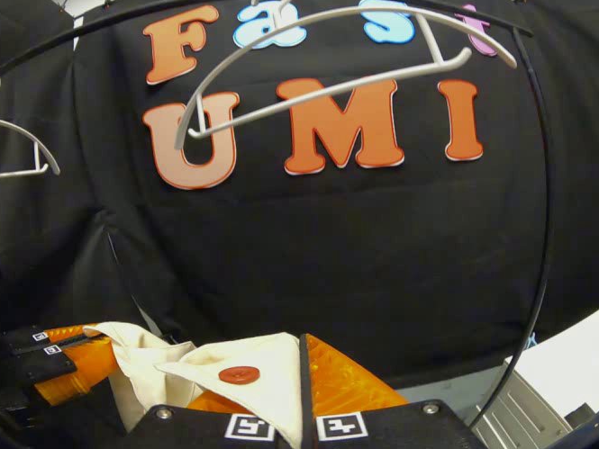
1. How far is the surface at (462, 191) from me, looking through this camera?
Roughly 87.6 centimeters.
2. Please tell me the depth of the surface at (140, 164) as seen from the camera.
Roughly 84.9 centimeters from the viewpoint.
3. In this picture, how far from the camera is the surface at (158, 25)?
That's 69.5 centimeters.
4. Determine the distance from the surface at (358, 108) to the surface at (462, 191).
Approximately 47.7 centimeters.
